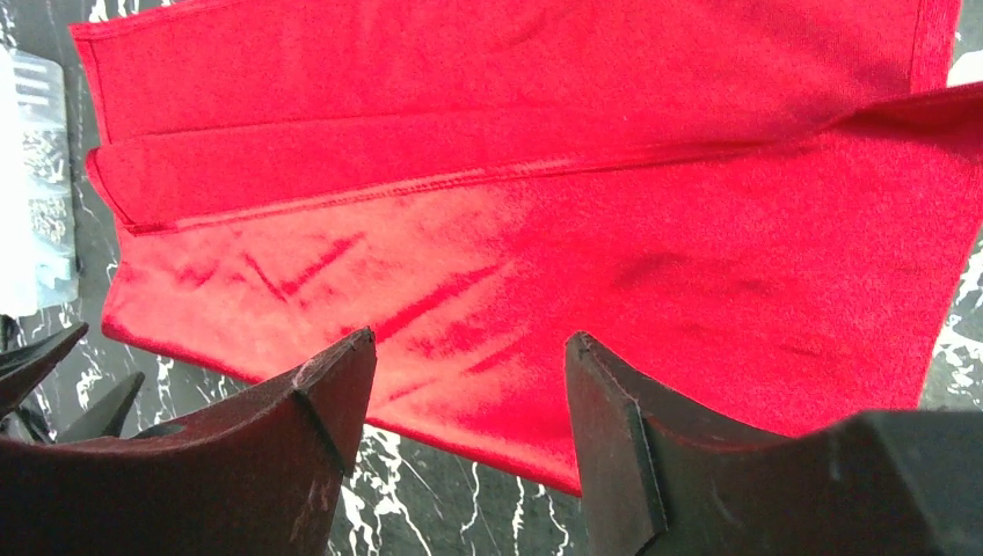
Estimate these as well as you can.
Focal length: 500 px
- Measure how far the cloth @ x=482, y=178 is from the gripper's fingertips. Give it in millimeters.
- My estimate: 109 mm.
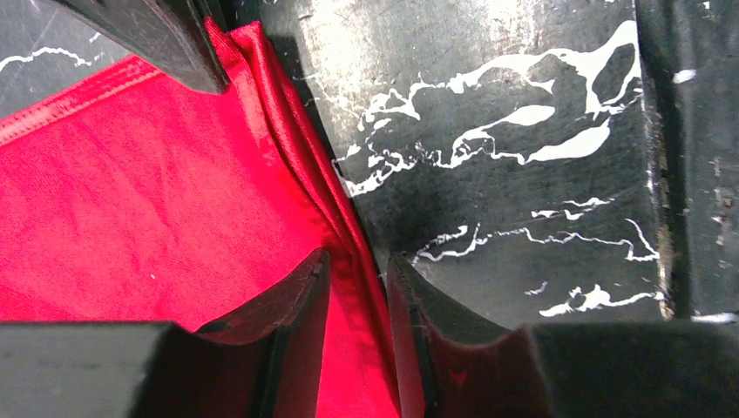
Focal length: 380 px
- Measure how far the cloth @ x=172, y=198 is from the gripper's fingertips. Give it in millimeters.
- My estimate: 81 mm.
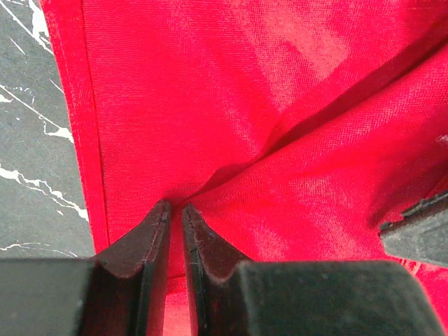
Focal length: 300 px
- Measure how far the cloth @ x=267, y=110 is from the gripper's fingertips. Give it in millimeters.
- My estimate: 63 mm.
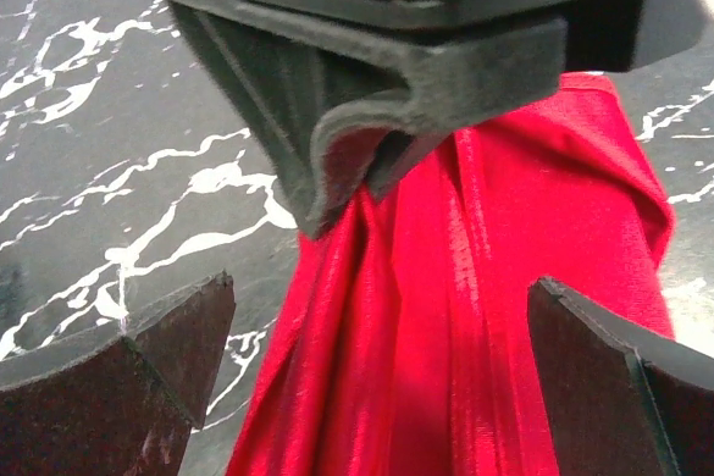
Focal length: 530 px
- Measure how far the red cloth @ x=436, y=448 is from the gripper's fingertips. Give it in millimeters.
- My estimate: 61 mm.
